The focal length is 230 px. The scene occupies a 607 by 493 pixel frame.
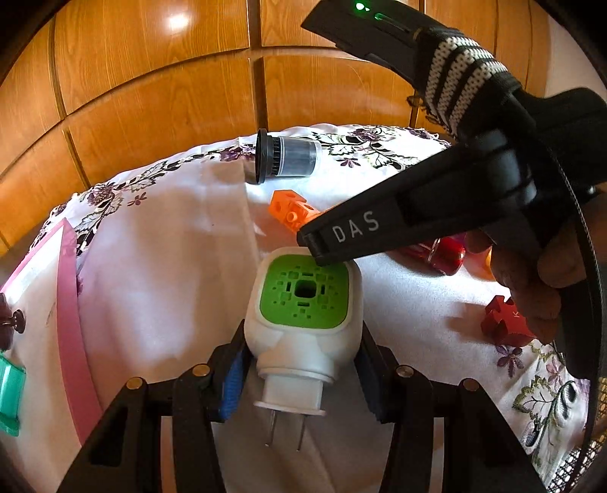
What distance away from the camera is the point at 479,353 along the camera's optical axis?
4.22 inches

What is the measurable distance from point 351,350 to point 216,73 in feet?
1.475

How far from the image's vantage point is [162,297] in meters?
0.134

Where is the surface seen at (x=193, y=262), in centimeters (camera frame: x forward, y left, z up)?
(15.6, 7.8, 0.2)

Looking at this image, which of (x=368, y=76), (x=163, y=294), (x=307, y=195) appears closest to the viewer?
(x=163, y=294)

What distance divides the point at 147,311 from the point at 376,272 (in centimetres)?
15.6

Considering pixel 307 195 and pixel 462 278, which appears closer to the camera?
pixel 462 278

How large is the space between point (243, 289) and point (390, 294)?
9.3 cm

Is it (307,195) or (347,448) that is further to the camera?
(307,195)

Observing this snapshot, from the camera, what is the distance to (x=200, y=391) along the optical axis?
6.5 centimetres

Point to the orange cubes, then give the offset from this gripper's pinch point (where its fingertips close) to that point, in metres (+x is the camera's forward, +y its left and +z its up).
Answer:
[287, 209], offset (0.041, 0.010, 0.077)

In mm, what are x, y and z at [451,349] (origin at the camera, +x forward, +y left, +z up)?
(112, -90, -51)

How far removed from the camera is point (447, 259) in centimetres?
14.1

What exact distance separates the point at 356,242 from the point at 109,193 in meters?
0.368

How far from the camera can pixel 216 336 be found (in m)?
0.119

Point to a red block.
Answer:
(502,321)

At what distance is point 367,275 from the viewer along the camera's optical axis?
6.00 inches

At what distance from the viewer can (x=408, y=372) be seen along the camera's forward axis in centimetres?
7.3

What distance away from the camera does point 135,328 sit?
0.379 ft
